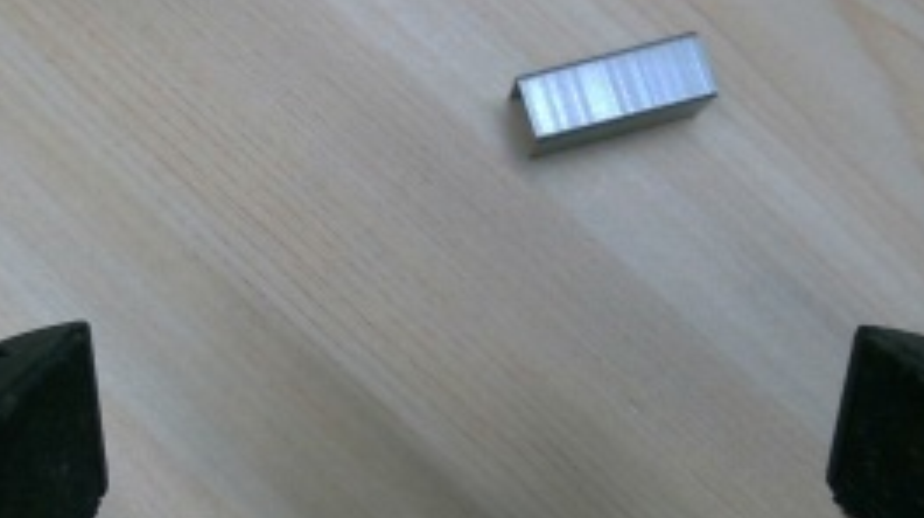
**How wide do my fingers need to spread to hold the staples located at (614, 92), in millimeters?**
14 millimetres.

**At what distance from the camera does the staples located at (614, 92) appear, in millimeters?**
134 millimetres.

**Could you tell me how long the staples located at (614, 92) is in the real world, in millimeters?**
33 millimetres.

